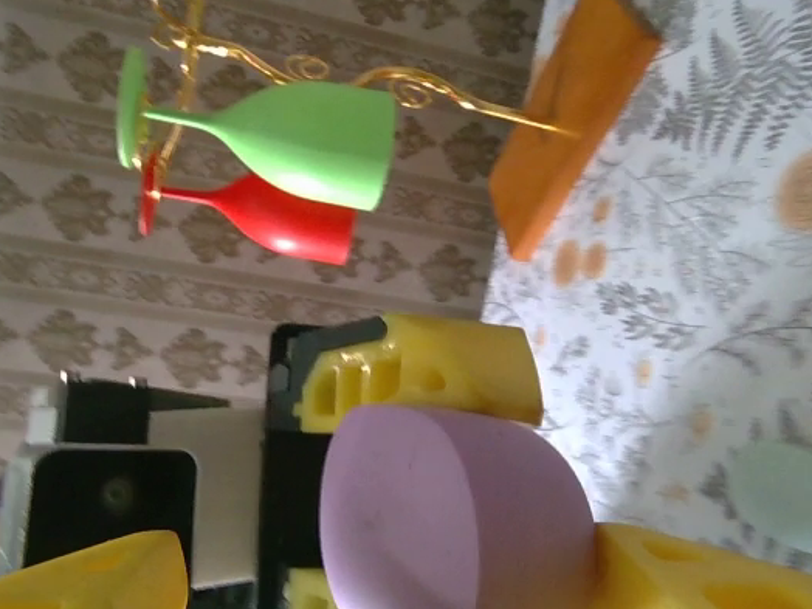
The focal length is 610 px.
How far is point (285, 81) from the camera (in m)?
0.456
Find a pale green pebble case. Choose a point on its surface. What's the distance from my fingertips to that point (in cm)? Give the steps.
Where the fingertips would meet: pixel (382, 557), depth ≈ 9.3 cm
Pale green pebble case: pixel (798, 498), depth ≈ 24.4 cm
Ahead = object depth − fingertip depth = 24.4 − 9.3 = 15.1 cm
Right of the fingertips ≈ 17.2 cm
Down from the fingertips ≈ 3.4 cm
Straight-line distance = √(ahead² + right² + down²) = √(15.1² + 17.2² + 3.4²) = 23.1 cm
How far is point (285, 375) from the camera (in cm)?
16.5
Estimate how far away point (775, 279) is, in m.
0.299
